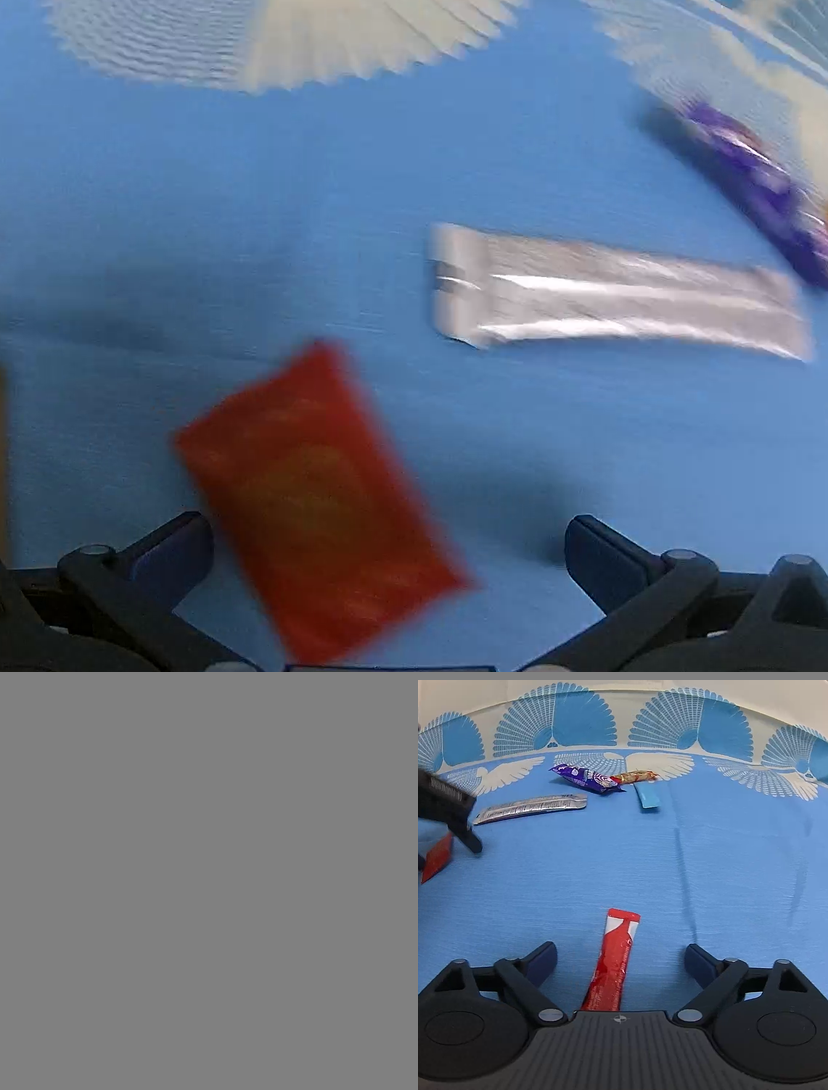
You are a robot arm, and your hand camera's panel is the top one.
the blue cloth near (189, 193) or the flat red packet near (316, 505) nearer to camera the flat red packet
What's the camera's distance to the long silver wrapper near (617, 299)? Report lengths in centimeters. 17.5cm
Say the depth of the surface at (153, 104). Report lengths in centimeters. 18.2cm
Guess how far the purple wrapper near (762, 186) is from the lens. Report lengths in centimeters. 19.4cm
